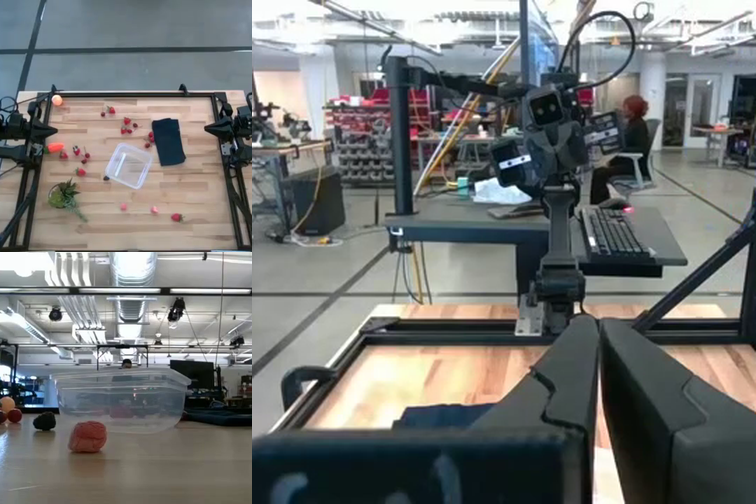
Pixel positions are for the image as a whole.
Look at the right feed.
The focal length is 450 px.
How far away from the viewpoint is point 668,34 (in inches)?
176.59

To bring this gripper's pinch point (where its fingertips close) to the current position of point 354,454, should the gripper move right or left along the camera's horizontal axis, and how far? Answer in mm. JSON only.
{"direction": "left", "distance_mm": 35}

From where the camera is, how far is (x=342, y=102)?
5.081 meters

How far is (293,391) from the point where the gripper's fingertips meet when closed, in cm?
75.5

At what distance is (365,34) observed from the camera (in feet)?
15.849

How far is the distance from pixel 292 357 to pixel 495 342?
1.952 m

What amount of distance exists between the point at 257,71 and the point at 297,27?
65.4 centimetres

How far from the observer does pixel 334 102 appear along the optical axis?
5.083m

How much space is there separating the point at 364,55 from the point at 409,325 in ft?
15.561

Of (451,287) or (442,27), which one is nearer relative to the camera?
(451,287)

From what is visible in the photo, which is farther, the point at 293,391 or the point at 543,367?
the point at 293,391

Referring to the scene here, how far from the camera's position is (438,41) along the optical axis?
15.736 feet

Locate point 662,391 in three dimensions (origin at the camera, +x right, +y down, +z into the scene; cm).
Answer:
(2.4, 2.1, 6.6)

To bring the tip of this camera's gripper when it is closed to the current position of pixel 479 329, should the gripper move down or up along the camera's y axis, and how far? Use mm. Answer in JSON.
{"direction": "down", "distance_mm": 135}

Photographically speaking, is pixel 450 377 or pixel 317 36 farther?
pixel 317 36

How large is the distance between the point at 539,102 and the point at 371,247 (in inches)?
147.42

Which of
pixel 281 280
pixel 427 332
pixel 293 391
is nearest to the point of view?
pixel 293 391

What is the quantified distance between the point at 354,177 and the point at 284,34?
157.1 cm

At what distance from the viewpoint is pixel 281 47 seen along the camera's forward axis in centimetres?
493.5

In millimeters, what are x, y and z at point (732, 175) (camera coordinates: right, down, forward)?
(2661, -889, 4996)

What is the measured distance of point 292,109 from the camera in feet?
16.824

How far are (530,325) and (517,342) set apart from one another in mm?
41

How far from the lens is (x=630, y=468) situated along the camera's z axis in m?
0.075

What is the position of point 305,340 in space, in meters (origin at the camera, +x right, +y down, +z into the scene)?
(-1.082, 0.492, 2.629)

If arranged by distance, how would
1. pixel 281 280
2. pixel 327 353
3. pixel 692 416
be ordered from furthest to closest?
pixel 281 280 > pixel 327 353 > pixel 692 416

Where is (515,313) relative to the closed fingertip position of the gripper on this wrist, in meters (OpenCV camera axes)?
(0.004, 0.107, 0.841)

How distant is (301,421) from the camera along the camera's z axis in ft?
2.246
